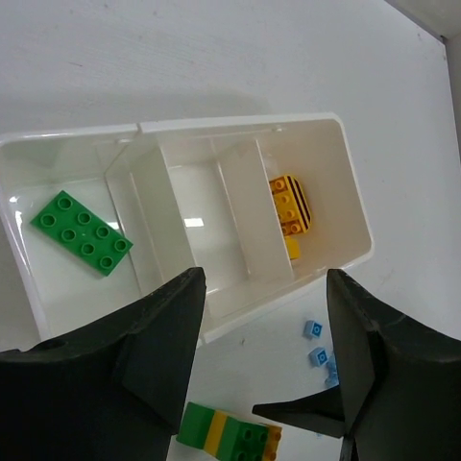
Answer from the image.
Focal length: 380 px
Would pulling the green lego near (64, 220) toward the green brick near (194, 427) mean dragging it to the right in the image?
Yes.

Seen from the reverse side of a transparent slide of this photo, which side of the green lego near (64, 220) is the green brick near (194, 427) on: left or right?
Left.

